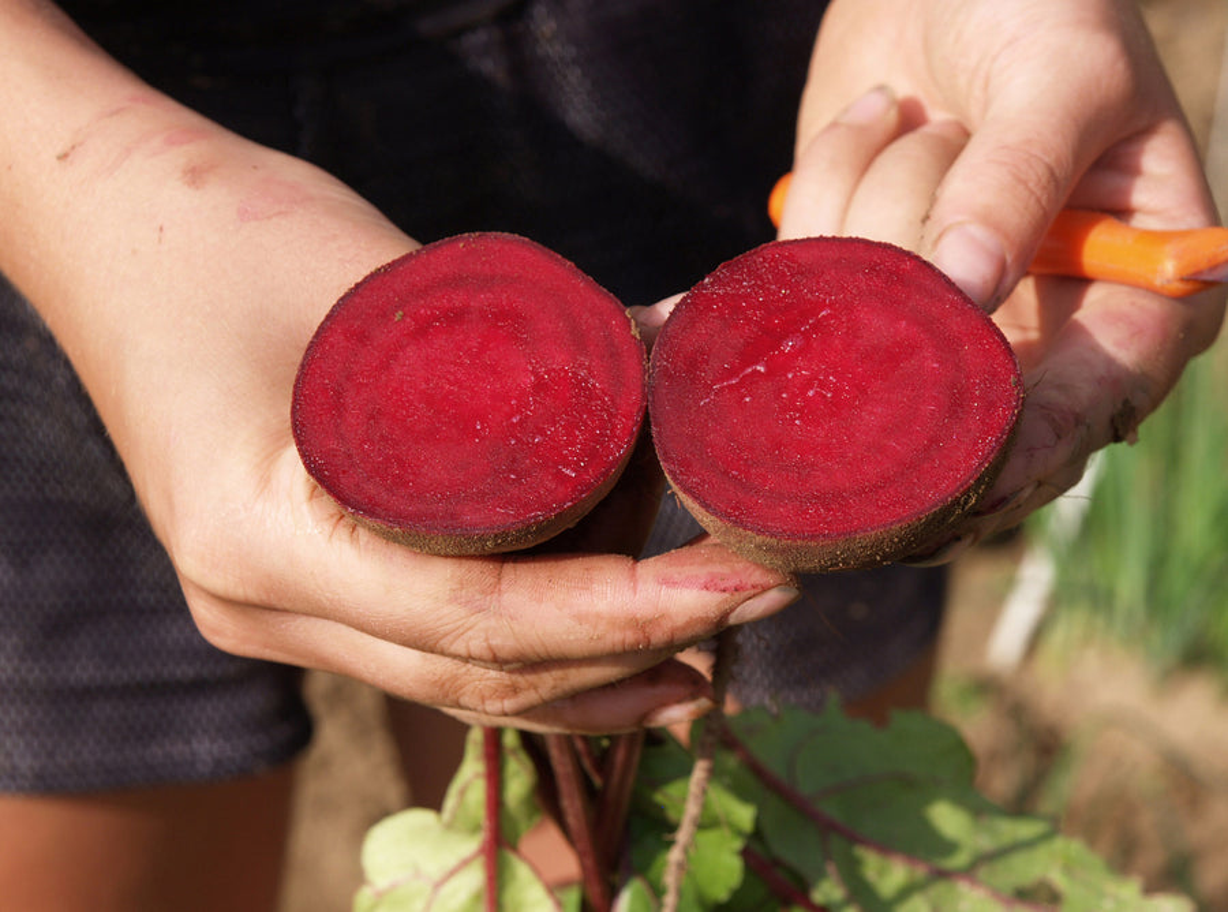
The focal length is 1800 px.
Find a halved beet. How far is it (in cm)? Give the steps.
Location: (831, 402)
Opposite edges: (648, 407), (1022, 399)
Apparent size = √((1022 − 648)² + (407 − 399)²) = 374 px
Real size ≈ 6.5 cm
Distance from the camera = focal length × real size / apparent size = 1800 × 6.5 / 374 = 31.3 cm
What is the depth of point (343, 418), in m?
0.316
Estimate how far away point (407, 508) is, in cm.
30.9
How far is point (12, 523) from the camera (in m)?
0.455
